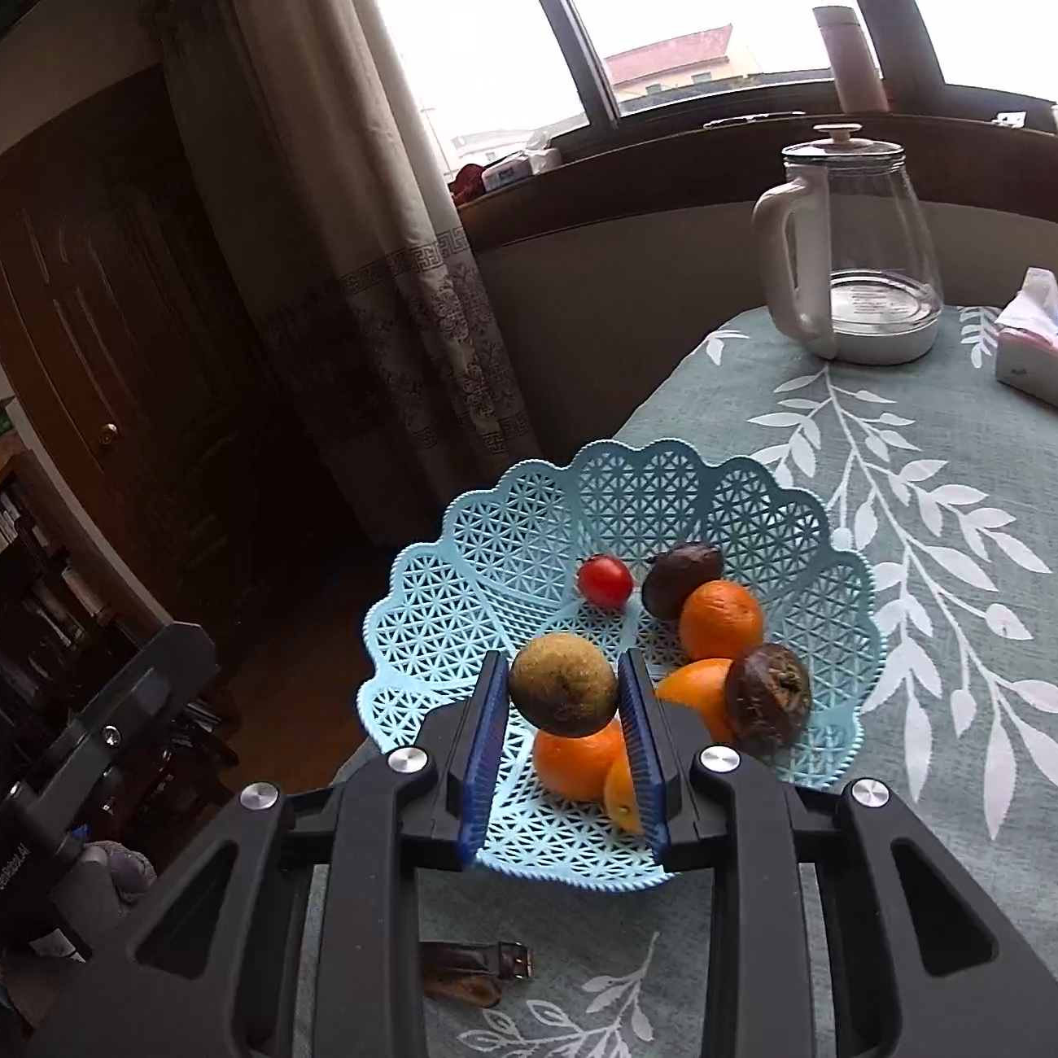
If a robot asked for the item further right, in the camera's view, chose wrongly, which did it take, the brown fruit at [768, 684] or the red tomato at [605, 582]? The red tomato
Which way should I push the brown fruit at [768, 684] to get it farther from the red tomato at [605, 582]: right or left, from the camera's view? Right
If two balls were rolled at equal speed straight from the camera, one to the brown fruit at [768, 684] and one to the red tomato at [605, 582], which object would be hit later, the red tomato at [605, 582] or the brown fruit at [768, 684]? The red tomato
